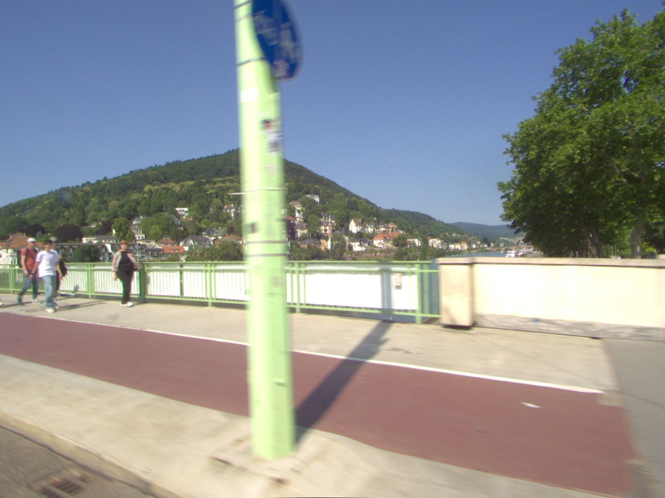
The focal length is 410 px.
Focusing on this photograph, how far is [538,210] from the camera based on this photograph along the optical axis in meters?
34.2

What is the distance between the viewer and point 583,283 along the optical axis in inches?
243

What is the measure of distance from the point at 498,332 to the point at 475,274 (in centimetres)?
94

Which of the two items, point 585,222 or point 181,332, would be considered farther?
point 585,222

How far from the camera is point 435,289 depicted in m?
6.86

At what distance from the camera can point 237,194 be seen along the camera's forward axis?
9.23 ft

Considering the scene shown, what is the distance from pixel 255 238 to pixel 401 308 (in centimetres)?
502

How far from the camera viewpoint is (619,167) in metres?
28.9

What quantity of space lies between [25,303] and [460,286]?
11.1 m

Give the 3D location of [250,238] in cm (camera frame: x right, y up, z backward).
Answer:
(-56, 7, -275)

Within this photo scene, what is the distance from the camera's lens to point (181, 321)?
759cm

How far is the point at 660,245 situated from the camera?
8102 centimetres

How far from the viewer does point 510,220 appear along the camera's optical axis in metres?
37.1

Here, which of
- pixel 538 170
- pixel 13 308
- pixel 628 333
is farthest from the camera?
pixel 538 170

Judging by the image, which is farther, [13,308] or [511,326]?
[13,308]

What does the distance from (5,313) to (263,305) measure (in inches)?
373

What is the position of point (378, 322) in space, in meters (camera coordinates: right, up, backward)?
(0.81, -1.27, -7.33)

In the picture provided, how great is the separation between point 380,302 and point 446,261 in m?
1.50

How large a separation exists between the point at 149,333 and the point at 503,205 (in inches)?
1407

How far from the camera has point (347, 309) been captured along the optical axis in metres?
7.81

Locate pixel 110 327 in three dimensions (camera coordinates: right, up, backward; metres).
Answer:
(-3.99, -1.35, -7.16)

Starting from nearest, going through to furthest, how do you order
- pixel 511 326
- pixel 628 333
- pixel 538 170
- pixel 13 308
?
pixel 628 333 → pixel 511 326 → pixel 13 308 → pixel 538 170

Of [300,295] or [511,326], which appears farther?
[300,295]
